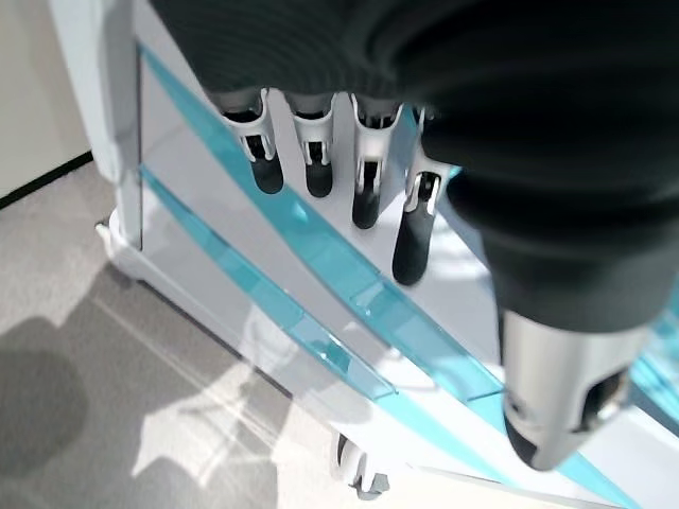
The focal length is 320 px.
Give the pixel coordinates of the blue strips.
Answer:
[318, 264]

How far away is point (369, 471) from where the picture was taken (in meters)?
0.579
